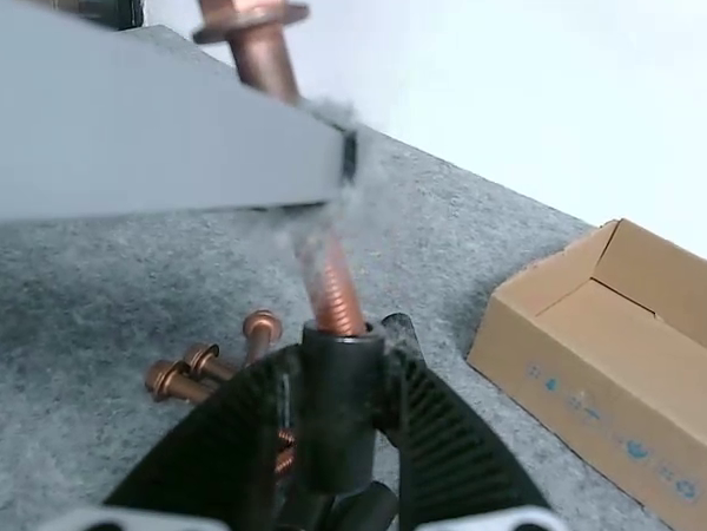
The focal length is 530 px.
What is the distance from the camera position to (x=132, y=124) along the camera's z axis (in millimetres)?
62

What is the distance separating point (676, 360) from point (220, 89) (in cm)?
33.9

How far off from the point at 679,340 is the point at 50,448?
35.2 cm

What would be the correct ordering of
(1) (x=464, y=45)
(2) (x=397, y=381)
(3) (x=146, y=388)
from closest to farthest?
(2) (x=397, y=381) → (3) (x=146, y=388) → (1) (x=464, y=45)

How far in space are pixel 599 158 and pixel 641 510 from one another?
0.28 metres

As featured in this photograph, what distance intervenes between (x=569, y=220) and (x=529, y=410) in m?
0.23

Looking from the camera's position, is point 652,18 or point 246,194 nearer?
point 246,194

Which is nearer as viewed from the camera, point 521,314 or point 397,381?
point 397,381

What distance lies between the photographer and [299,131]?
0.09 metres

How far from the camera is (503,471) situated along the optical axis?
3.43 inches

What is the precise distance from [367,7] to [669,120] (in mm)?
278

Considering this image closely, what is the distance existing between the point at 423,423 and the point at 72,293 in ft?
0.83

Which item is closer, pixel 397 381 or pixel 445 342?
pixel 397 381

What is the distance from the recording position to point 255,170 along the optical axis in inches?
3.19

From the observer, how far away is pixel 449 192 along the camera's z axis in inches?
17.68

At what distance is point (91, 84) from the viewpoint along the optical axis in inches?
2.24

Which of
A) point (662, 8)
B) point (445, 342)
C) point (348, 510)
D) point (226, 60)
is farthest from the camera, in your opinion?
point (226, 60)

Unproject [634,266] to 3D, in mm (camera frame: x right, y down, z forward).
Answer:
(191, 0, 358)

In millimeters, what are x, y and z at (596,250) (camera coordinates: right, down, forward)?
(162, -10, 351)

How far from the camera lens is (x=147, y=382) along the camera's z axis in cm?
24.2

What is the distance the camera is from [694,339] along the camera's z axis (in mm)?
340

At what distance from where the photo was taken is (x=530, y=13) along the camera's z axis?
411 millimetres

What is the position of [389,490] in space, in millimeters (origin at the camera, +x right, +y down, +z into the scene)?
(14, 90, 214)
